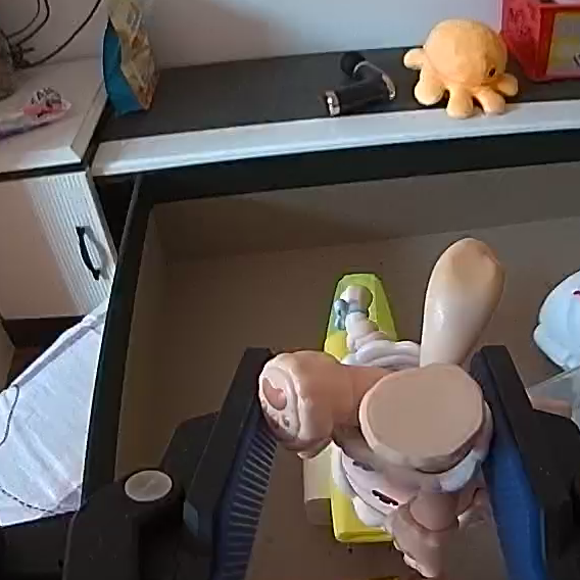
Q1. Assess: is the orange plush octopus narrow enough for a finger spread of 0.08 meters?
A1. no

Q2. Which side of the image should the orange plush octopus move toward to become horizontally centred?
A2. left

